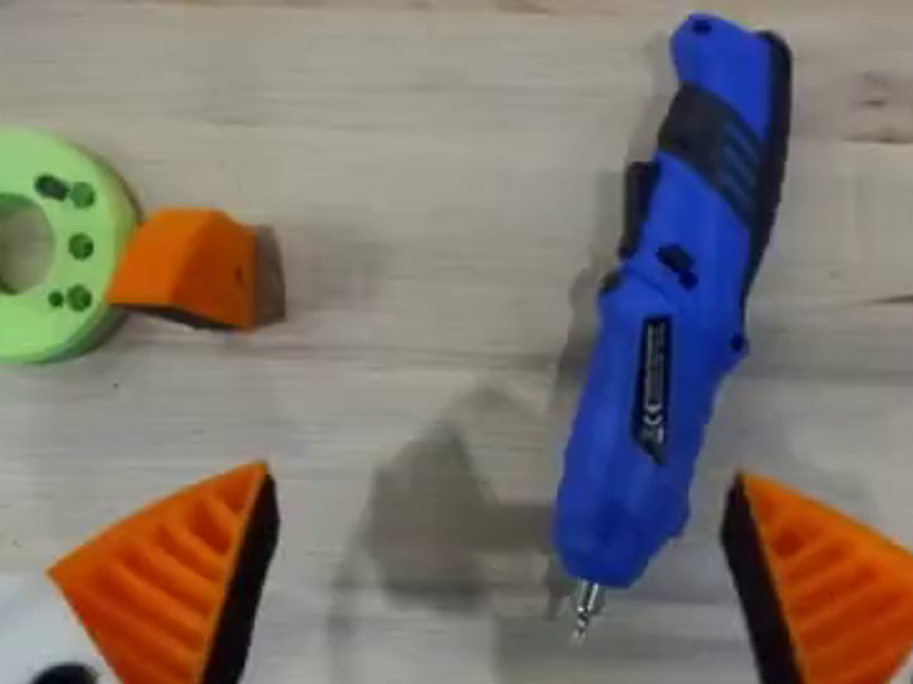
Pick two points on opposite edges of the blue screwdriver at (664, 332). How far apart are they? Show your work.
Real span: about 5.3 cm
Edge pixels: (601, 318), (744, 350)
Span in pixels = sqrt((744 - 601)^2 + (350 - 318)^2) = 147 px
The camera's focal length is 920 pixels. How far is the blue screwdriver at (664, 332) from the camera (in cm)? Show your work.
Distance from the camera = focal length * real span / span in pixels = 920 * 5.3 / 147 = 33.2 cm
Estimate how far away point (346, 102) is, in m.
0.36
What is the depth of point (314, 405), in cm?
36.3
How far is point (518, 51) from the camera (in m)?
0.35
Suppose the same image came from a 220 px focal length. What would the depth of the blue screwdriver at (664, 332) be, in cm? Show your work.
Distance from the camera = focal length * real span / span in pixels = 220 * 5.3 / 147 = 7.9 cm
